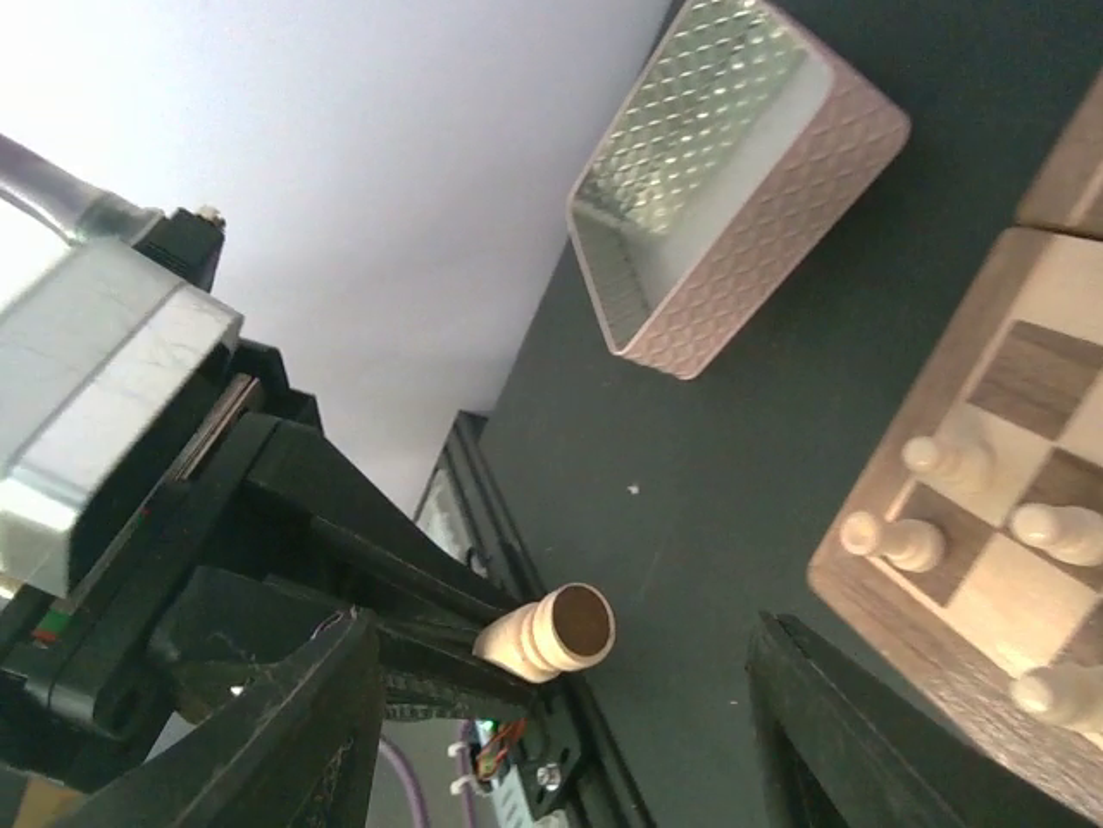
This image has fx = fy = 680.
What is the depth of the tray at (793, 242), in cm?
34.4
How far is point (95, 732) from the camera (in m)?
0.122
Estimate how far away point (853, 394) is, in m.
0.289
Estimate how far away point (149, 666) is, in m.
0.127
